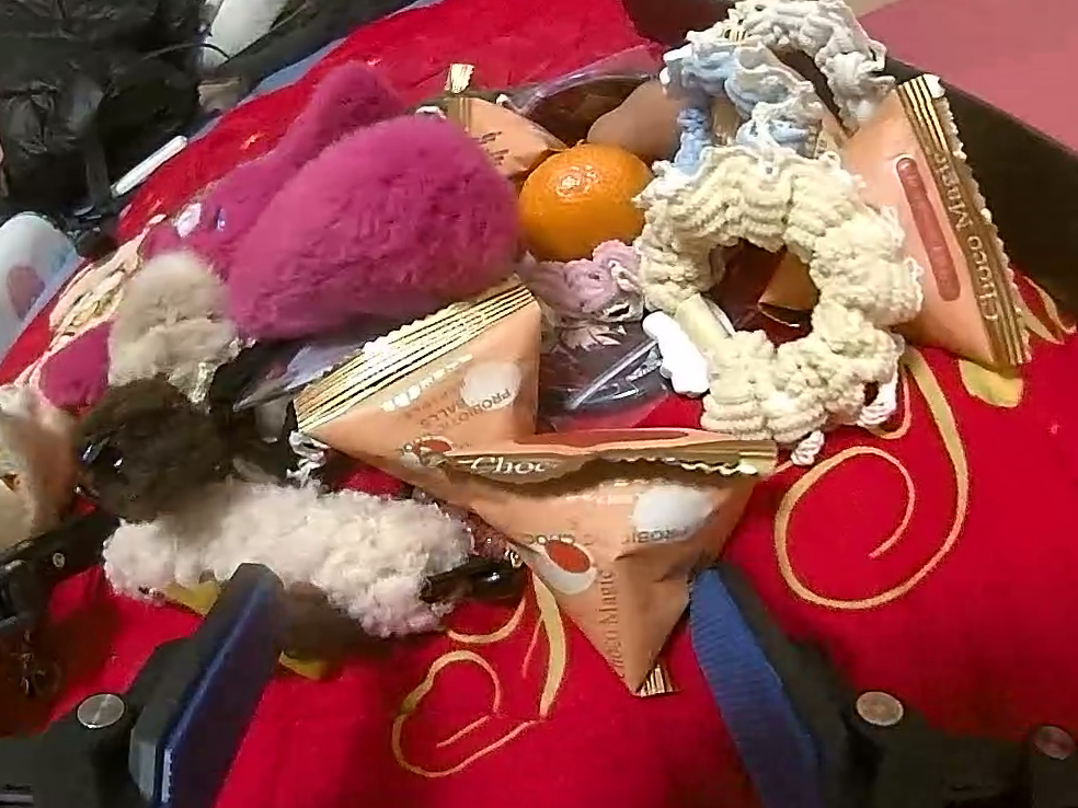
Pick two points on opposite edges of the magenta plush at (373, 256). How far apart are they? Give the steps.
Physical size: about 4.3 cm
Edge pixels: (336, 142), (395, 320)
Size in pixels = sqrt((395 - 336)^2 + (320 - 142)^2) = 188 px
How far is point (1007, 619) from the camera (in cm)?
7.9
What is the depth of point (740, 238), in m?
0.14
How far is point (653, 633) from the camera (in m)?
0.11
